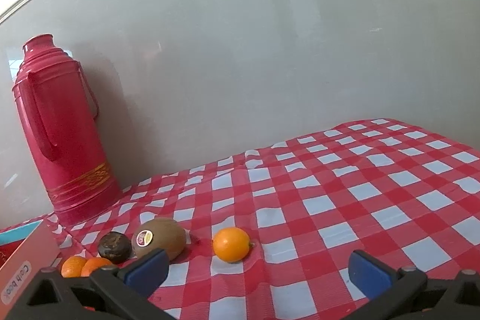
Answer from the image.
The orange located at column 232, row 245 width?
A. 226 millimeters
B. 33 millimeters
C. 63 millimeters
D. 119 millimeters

B

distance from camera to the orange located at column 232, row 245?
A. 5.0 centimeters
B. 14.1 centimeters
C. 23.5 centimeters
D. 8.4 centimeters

C

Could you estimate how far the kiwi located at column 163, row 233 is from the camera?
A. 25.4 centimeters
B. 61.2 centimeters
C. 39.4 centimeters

A

